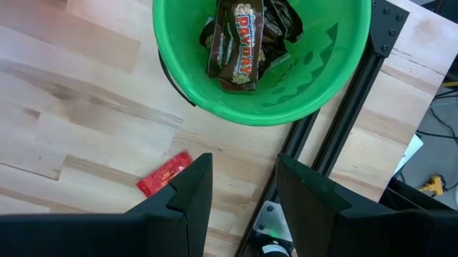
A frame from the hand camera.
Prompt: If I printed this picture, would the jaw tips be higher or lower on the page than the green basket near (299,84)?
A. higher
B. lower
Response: B.

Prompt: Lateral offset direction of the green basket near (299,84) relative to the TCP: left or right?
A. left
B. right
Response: B.

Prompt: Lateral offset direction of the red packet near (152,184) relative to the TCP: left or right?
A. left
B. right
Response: A.

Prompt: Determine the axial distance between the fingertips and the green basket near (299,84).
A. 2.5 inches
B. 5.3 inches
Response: B.

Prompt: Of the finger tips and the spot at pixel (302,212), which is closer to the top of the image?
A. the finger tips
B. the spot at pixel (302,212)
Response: A.

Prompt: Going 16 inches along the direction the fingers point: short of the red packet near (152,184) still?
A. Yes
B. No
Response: B.

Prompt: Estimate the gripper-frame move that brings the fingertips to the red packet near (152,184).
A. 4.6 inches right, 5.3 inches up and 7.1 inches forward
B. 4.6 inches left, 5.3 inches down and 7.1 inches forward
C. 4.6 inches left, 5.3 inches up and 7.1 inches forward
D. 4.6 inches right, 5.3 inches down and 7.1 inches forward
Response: B.

